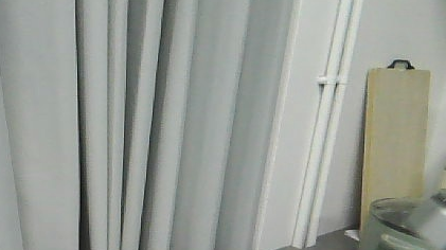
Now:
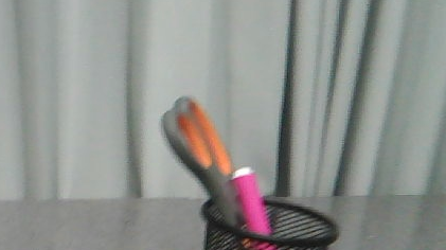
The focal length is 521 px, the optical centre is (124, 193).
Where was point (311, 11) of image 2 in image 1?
[93, 142]
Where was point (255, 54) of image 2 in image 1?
[45, 183]
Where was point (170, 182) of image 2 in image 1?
out of view
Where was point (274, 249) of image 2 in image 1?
out of view
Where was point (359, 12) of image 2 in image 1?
[136, 136]
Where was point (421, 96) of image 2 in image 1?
[199, 190]
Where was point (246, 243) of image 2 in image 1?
out of view
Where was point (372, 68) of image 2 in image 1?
[154, 179]
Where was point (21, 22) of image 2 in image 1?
out of view
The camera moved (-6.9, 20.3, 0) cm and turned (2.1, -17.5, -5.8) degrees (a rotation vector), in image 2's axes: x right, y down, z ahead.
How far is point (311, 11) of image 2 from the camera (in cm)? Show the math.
In image 1: (93, 142)
Lens distortion: small
Corrected for the turn = (93, 142) rotated by (-2.1, 17.5, 5.8) degrees = (259, 165)
Disparity in y = 165 - 11 = 154 px
Pixels from centre = 165 - 193 = -28 px
Depth = (focal length × move down - pixels from centre × move ahead) / disparity = (521 × 20.3 - (-28) × 0) / 154 = (10576.3 - 0) / 154 = 10576.3 / 154 = 68.7 cm
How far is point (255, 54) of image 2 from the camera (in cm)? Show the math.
In image 1: (45, 183)
Lens distortion: small
Corrected for the turn = (45, 183) rotated by (-2.1, 17.5, 5.8) degrees = (206, 202)
Disparity in y = 202 - 54 = 148 px
Pixels from centre = 202 - 193 = 9 px
Depth = (focal length × move down - pixels from centre × move ahead) / disparity = (521 × 20.3 - 9 × 0) / 148 = (10576.3 - 0) / 148 = 10576.3 / 148 = 71.5 cm
